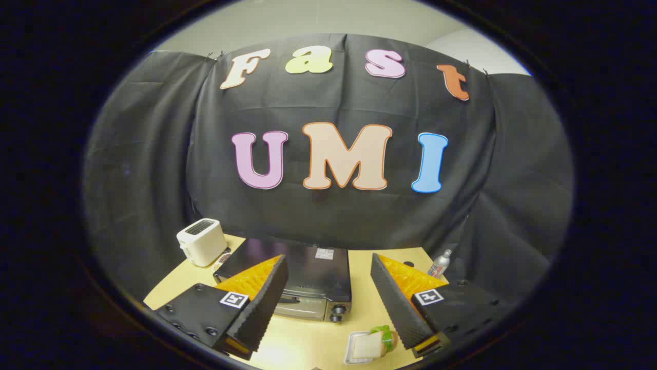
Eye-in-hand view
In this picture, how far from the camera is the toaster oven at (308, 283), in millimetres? 331 millimetres
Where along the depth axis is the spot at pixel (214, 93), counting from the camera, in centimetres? 61.1 centimetres
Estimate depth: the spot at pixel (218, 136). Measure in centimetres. 68.4 centimetres
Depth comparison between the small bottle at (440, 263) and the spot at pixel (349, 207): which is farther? the spot at pixel (349, 207)
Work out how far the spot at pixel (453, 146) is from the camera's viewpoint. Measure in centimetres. 63.0 centimetres
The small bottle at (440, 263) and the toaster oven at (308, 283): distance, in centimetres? 46.8 centimetres
